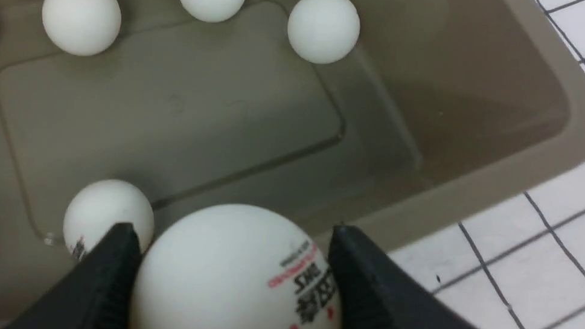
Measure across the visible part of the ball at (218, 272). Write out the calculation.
Physical span ≈ 3.4 cm
Opposite edges: (138, 272), (331, 272)
Span in pixels = 331 - 138 = 193 px
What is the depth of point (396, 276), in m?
0.092
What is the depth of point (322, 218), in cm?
27.9
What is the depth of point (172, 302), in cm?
8.7
